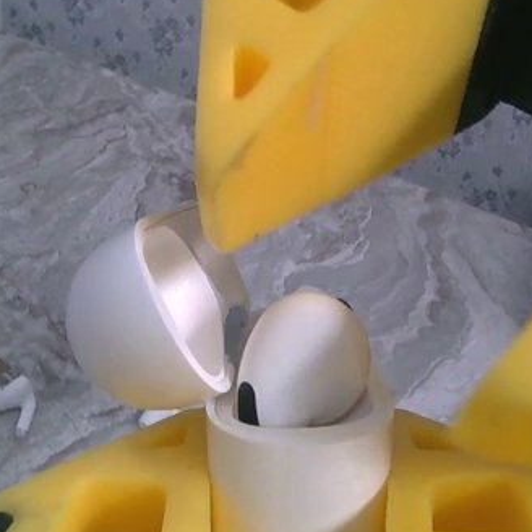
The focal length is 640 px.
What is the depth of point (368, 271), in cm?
52.0
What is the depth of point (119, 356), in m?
0.065
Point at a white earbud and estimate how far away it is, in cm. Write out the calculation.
Location: (305, 364)
Endpoints: (242, 359), (370, 359)
Size in the image = 370 − 242 = 128 px
Real size ≈ 1.5 cm
Depth = focal length × real size / size in the image = 640 × 1.5 / 128 = 7.5 cm
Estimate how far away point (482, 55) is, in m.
0.108
